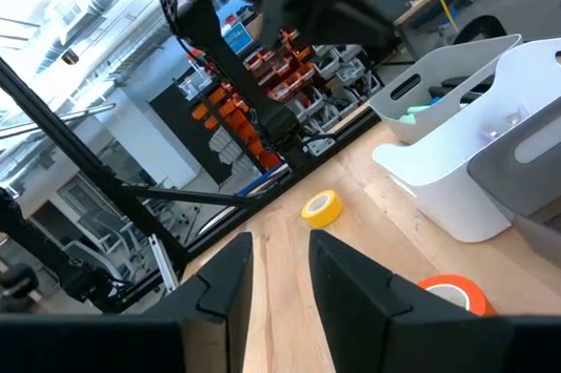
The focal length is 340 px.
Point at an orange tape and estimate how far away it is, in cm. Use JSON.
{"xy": [452, 287], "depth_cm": 25.5}
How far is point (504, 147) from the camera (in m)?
0.258
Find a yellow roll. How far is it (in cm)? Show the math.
Position in the image: (323, 208)
Endpoints: (305, 221), (339, 198)
Size in the image = √((339 - 305)² + (221 - 198)²) = 41 px
Real size ≈ 6.1 cm
Distance from the camera = focal length · real size / size in the image = 340 · 6.1 / 41 = 50.6 cm
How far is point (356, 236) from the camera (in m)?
0.432
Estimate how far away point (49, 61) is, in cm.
393.3
